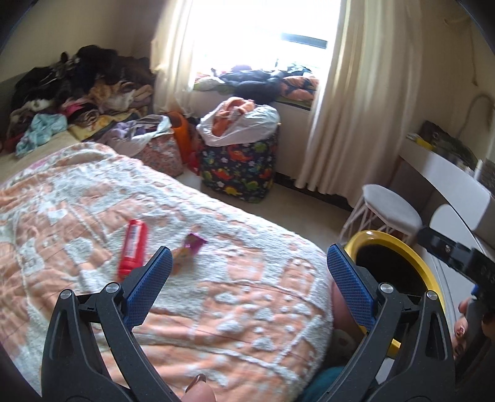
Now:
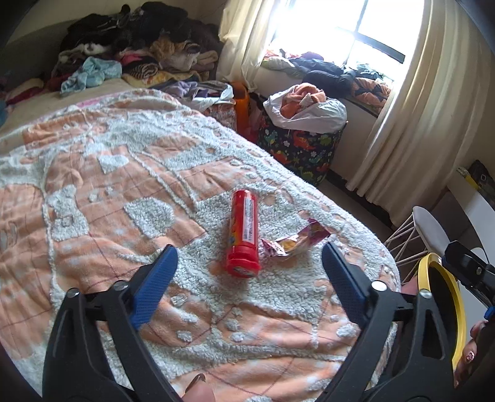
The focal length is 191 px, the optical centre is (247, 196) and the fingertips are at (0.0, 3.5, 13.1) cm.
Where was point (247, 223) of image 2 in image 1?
[133, 244]
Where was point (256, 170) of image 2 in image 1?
[155, 199]
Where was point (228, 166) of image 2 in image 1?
[133, 201]
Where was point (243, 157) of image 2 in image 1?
[147, 190]
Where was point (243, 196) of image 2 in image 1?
[132, 224]
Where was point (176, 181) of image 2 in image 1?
[94, 222]
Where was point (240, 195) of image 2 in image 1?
[130, 224]
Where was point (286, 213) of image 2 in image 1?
[178, 230]
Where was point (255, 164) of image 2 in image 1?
[156, 194]
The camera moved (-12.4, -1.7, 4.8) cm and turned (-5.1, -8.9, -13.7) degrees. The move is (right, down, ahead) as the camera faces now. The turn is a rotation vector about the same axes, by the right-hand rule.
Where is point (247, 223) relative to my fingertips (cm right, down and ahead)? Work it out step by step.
Match in image 1: (133, 244)
Lens distortion: too large to triangulate
Depth by eye ≈ 18.3 cm
Right of the camera = (x - centre x) · depth / focal length = (247 - 247) · 18.3 / 191 = 0.0 cm
Down from the camera = (y - centre y) · depth / focal length = (223 - 196) · 18.3 / 191 = 2.6 cm
From the fingertips = (right, down, depth) - fingertips = (0.0, 2.6, 18.3) - (0.0, 3.5, 13.1) = (0.0, -0.9, 5.2) cm
Is that point where the fingertips would close? no
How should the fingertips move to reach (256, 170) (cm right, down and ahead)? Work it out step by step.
Match in image 1: (155, 199)
Lens distortion: too large to triangulate
Depth by eye ≈ 29.1 cm
Right of the camera = (x - centre x) · depth / focal length = (256 - 247) · 29.1 / 191 = 1.4 cm
Down from the camera = (y - centre y) · depth / focal length = (170 - 196) · 29.1 / 191 = -4.0 cm
From the fingertips = (right, down, depth) - fingertips = (1.4, -4.0, 29.1) - (0.0, 3.5, 13.1) = (1.4, -7.5, 16.0) cm
Is that point where the fingertips would close? no
